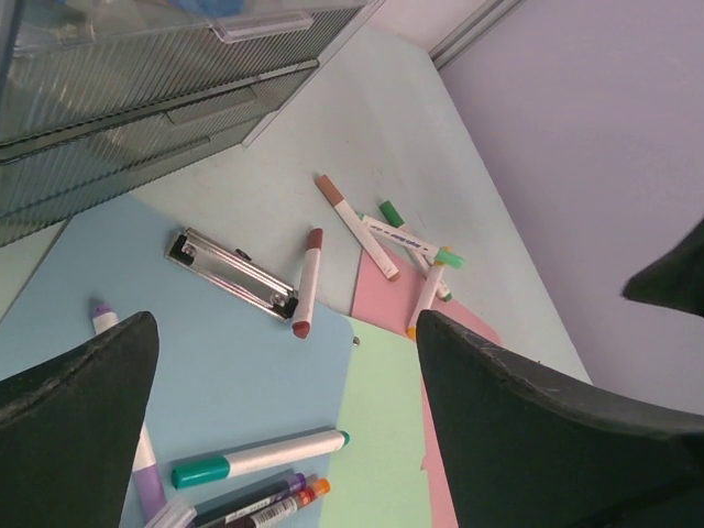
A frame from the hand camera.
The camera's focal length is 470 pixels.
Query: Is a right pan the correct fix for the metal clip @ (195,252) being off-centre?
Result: No.
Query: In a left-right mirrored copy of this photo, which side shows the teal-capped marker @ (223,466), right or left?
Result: Right.
